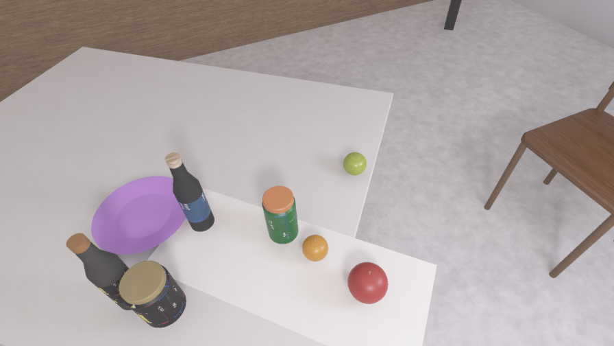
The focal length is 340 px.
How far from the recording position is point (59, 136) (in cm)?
111.5

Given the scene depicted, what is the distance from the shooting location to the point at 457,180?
1.792 metres

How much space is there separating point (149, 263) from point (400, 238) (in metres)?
1.184

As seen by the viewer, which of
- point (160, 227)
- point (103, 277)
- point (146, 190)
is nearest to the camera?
point (103, 277)

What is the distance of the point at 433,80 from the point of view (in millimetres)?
2403

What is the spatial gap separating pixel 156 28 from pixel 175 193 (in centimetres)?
222.6

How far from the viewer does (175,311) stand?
26.91 inches

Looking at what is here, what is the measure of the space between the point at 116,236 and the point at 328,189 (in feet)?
1.777

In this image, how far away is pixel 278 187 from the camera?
0.752 metres

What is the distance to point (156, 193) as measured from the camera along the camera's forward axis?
0.931 metres

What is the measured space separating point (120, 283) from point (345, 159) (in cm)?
58.7

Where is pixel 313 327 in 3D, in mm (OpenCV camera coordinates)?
(13, 308, 686)

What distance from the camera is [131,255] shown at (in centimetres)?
81.1

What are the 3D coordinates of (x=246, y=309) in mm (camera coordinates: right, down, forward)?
(-126, 285, 715)

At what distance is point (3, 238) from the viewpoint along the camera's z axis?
859 millimetres

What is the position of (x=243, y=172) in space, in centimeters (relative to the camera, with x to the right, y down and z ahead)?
(-18.0, -0.1, 97.6)

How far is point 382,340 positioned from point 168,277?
1.406 feet

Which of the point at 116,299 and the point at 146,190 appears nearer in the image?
the point at 116,299

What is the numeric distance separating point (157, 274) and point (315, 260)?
319 mm

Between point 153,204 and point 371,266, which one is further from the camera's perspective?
point 153,204

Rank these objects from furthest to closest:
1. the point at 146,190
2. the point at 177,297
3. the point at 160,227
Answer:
the point at 146,190, the point at 160,227, the point at 177,297

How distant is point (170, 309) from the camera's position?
0.666m

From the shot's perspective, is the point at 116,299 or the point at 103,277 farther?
the point at 116,299
